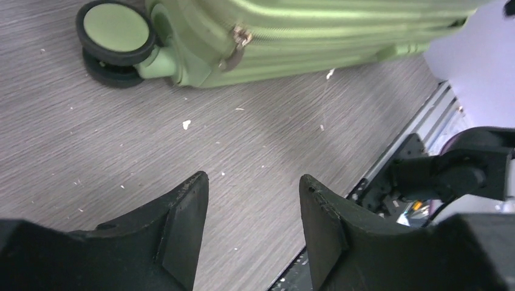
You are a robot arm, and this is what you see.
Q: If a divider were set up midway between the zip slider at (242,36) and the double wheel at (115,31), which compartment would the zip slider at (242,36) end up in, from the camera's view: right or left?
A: Right
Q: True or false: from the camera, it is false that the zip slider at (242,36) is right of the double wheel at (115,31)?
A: False
